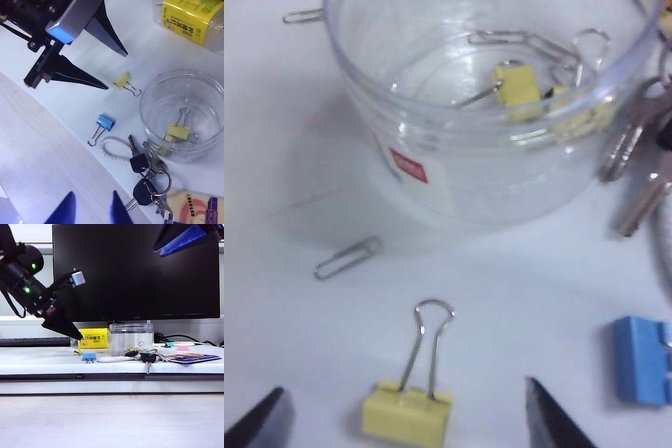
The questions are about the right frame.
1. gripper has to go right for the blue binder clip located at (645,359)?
yes
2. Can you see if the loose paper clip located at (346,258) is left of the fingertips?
yes
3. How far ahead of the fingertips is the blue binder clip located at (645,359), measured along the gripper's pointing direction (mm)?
31 mm
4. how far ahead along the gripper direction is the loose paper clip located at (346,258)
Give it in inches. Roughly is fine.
3 in
